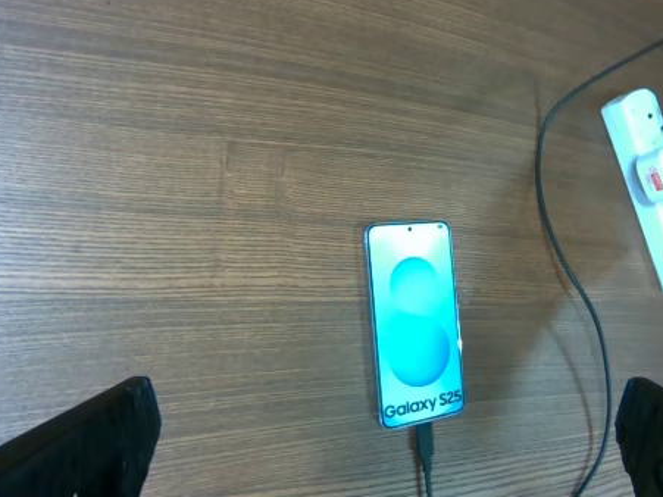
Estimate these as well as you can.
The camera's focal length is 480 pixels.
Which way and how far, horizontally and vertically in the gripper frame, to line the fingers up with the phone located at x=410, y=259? It's 12 mm right and 102 mm down in the gripper's frame.
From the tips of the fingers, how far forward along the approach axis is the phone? Around 239 mm forward.
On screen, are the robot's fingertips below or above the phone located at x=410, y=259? In the photo, the robot's fingertips are below the phone located at x=410, y=259.
